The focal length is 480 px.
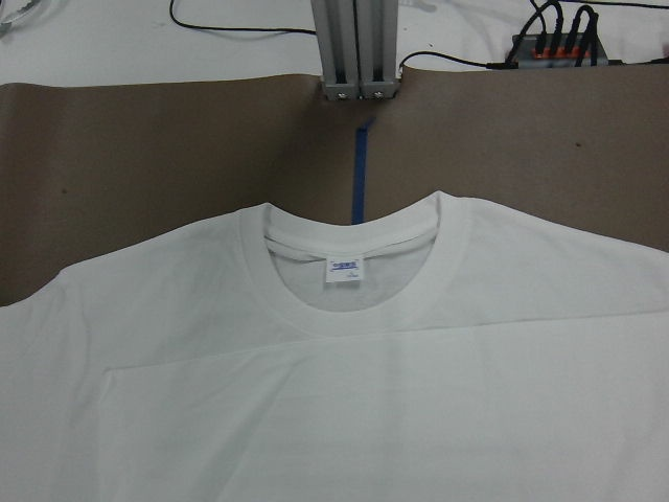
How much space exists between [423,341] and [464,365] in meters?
0.035

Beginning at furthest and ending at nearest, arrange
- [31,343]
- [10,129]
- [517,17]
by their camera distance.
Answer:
[517,17] > [10,129] > [31,343]

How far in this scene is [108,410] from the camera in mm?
383

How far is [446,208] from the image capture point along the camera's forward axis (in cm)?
40.7

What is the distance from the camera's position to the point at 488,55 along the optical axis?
1.862 feet

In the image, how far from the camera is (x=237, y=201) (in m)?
0.431

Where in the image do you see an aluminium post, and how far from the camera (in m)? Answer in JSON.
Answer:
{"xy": [363, 47], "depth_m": 0.383}

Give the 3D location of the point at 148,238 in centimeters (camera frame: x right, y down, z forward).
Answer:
(-16.6, -0.9, 42.9)

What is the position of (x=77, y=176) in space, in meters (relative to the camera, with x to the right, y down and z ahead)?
(-0.244, -0.069, 0.457)

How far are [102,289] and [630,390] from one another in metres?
0.426

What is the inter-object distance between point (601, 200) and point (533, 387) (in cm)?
16.4

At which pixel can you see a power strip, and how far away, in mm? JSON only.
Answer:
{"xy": [554, 47], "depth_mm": 518}

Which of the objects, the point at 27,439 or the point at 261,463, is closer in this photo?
the point at 261,463

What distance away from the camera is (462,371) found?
366 mm

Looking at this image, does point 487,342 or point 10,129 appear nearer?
point 487,342

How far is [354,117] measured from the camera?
1.453ft

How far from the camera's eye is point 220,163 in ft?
1.459

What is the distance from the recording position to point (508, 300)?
379mm

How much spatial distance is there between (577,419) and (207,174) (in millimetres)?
362
